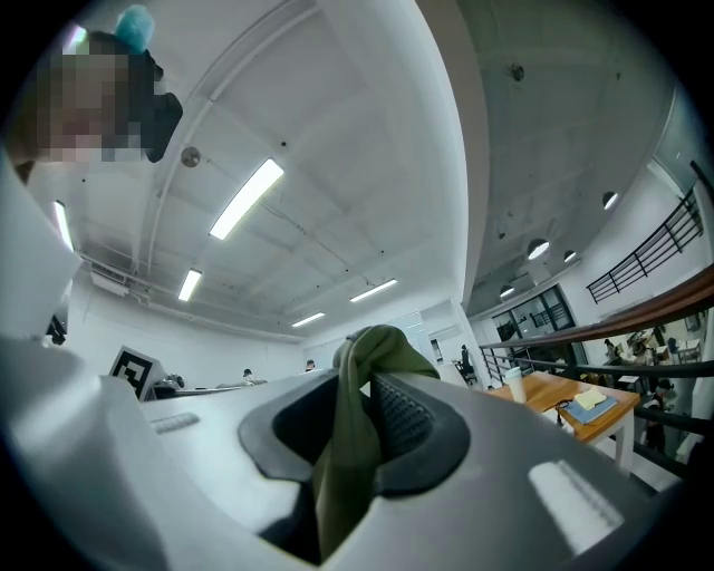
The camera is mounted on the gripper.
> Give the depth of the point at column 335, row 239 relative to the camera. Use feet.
11.1
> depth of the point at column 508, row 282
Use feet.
15.8
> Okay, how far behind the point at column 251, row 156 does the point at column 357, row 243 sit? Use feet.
6.6
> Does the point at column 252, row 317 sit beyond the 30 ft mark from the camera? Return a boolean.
false
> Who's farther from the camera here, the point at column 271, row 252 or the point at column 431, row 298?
point at column 431, row 298
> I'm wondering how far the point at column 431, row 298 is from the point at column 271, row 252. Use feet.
13.3
